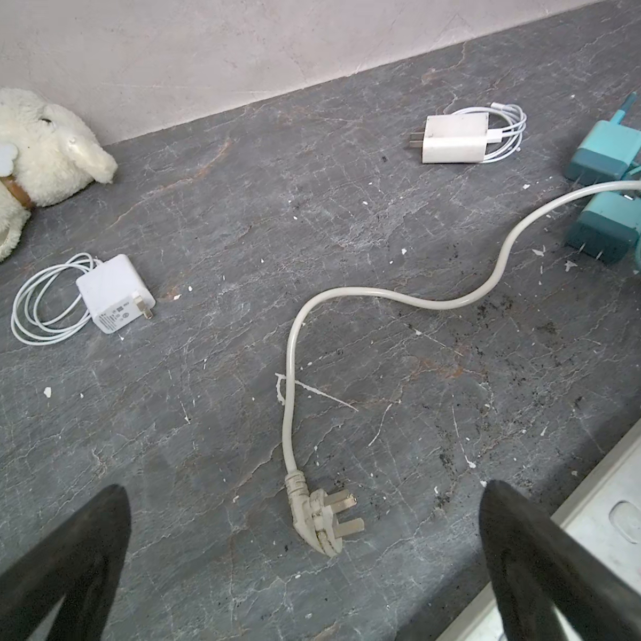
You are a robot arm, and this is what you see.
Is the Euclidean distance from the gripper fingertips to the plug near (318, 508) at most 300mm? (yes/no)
Yes
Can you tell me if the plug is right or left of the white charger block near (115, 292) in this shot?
Right
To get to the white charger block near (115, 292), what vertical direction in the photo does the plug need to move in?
Up
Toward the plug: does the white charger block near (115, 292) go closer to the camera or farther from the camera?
Closer
